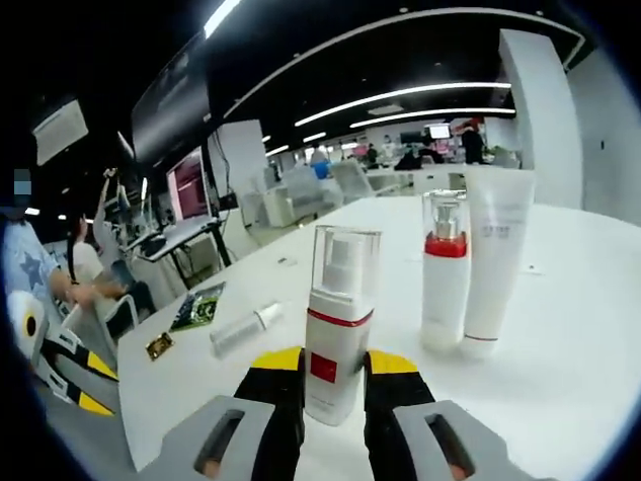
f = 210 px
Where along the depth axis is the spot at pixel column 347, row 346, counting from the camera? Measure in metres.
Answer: 0.086 metres
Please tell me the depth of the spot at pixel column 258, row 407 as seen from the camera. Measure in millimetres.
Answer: 52 millimetres
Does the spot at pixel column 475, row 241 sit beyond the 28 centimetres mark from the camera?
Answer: No
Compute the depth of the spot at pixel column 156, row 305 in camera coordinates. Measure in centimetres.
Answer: 132.6 centimetres
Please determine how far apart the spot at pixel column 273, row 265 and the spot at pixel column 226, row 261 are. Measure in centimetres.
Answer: 42.2 centimetres
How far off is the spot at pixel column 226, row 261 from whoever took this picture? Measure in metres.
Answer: 0.829 metres
